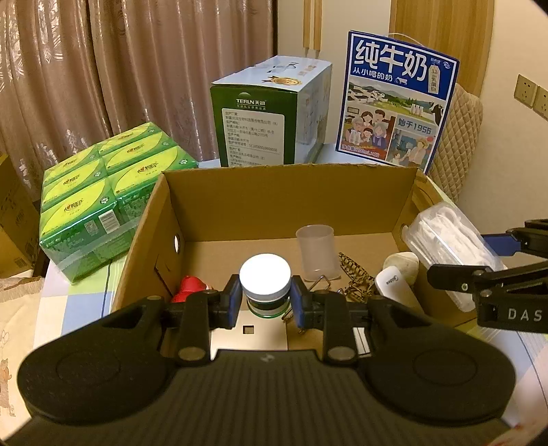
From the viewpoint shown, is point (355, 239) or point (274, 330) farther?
point (355, 239)

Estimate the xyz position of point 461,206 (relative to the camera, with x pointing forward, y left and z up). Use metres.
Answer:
(0.828, -0.798, 0.051)

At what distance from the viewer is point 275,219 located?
0.349m

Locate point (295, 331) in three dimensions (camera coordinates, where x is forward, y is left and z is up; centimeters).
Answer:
(27.5, -3.2, -13.0)

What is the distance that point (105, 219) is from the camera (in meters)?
0.296

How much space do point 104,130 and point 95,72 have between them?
12.85 inches

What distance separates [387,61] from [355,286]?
1.345 feet

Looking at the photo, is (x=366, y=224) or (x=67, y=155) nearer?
(x=366, y=224)

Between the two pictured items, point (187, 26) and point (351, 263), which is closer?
point (351, 263)

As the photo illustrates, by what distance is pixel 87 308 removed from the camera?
0.928ft

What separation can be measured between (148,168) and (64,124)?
46.39 inches

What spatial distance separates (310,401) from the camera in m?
0.044

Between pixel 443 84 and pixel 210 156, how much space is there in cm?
124.0

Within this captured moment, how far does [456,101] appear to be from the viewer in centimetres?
52.8

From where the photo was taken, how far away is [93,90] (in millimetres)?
926

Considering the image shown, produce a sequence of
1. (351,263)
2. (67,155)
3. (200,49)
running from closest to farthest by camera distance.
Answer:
(351,263) < (200,49) < (67,155)

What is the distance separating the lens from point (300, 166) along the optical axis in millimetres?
288

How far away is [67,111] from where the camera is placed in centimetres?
94.1

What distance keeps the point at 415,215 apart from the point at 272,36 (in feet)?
3.770

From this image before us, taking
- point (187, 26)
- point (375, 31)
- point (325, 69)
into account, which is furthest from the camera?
point (187, 26)

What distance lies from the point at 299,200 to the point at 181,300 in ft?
0.620

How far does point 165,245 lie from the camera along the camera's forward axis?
0.279 metres

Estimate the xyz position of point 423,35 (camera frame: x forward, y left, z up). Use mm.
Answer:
(422, -388, 453)
